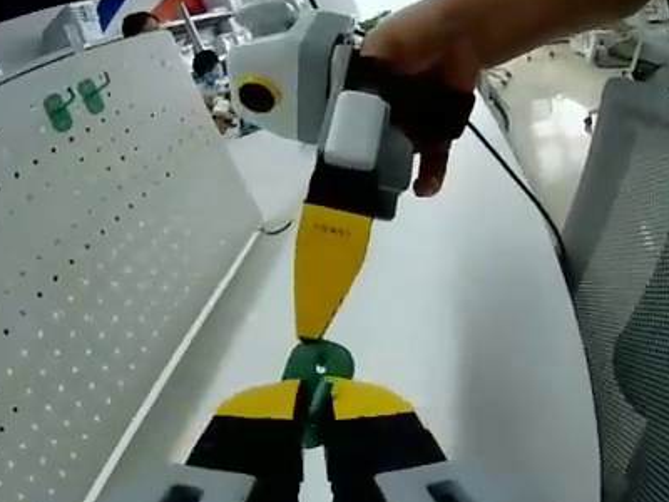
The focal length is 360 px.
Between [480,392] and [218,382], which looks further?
[218,382]

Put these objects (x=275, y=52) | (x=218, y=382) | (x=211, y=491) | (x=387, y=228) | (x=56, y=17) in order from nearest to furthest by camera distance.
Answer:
1. (x=211, y=491)
2. (x=275, y=52)
3. (x=218, y=382)
4. (x=387, y=228)
5. (x=56, y=17)

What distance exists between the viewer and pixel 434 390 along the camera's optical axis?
0.851 ft

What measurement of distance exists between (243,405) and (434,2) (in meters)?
0.225

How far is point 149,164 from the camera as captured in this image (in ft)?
1.262

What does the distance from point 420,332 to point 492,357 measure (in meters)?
0.074

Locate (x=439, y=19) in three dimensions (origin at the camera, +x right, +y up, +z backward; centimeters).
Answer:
(6.4, 13.2, -16.8)

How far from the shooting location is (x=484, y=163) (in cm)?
50.3

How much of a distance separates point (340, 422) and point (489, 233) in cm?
35.0

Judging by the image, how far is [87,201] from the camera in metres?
0.300

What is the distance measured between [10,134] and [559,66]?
4.429 m

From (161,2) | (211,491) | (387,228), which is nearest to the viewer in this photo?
(211,491)

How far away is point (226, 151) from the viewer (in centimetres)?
53.2

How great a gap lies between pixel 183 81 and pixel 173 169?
0.146 metres

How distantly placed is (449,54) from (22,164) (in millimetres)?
367

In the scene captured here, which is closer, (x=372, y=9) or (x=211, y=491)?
(x=211, y=491)

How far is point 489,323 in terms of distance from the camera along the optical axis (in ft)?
0.943

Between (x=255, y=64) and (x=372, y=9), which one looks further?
(x=372, y=9)

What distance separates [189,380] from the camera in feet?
1.176

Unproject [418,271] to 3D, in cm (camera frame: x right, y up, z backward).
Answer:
(9.2, -2.4, -37.7)

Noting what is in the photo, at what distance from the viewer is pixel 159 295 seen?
1.252ft

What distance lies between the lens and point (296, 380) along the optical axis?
11.1 centimetres

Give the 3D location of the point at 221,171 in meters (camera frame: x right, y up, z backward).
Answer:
(-0.173, 0.121, -0.514)
